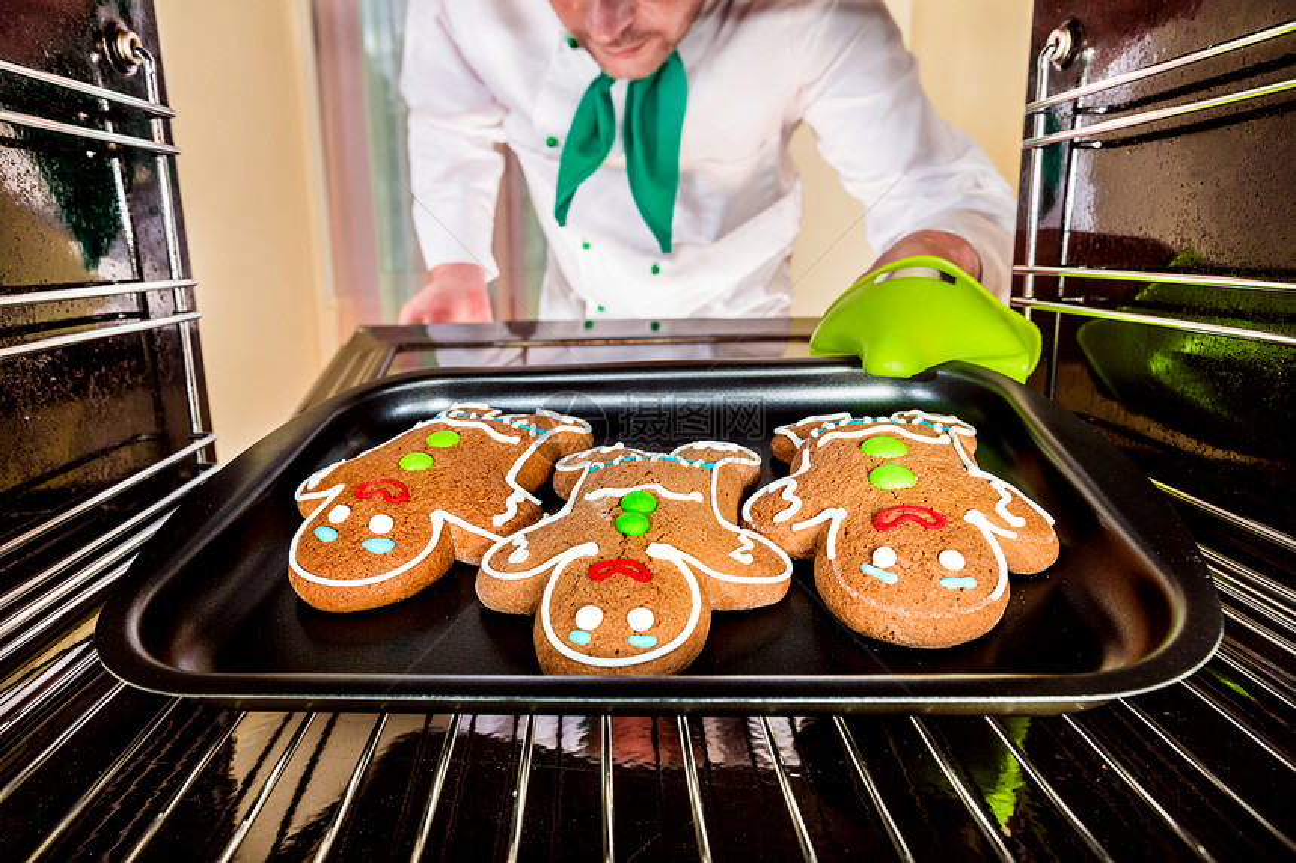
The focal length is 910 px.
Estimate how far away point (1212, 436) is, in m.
0.377
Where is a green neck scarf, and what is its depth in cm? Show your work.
Position in the image: (638, 139)
Endpoints: (565, 223), (672, 51)
Apparent size = sqrt((672 - 565)^2 + (223 - 51)^2) = 203 px
Physical size: about 18.6 cm
Distance = focal length * physical size / apparent size = 910 * 18.6 / 203 = 83.4 cm
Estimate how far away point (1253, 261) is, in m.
0.349
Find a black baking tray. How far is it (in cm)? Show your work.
Position in the image: (745, 661)
Endpoints: (112, 594), (1197, 556)
Apparent size = sqrt((1197 - 112)^2 + (594 - 556)^2) = 1086 px
Physical size: about 38.0 cm
Distance = focal length * physical size / apparent size = 910 * 38.0 / 1086 = 31.8 cm
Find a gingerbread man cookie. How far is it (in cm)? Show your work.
Position in the image: (903, 526)
Endpoints: (773, 451), (1039, 571)
Apparent size = sqrt((1039 - 773)^2 + (571 - 451)^2) = 292 px
Physical size: about 11.1 cm
Distance = focal length * physical size / apparent size = 910 * 11.1 / 292 = 34.6 cm
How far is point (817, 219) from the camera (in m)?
0.887
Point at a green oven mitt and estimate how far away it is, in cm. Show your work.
Position in the image: (927, 324)
Endpoints: (825, 315), (1039, 333)
Apparent size = sqrt((1039 - 825)^2 + (333 - 315)^2) = 215 px
Physical size: about 11.6 cm
Distance = focal length * physical size / apparent size = 910 * 11.6 / 215 = 49.1 cm
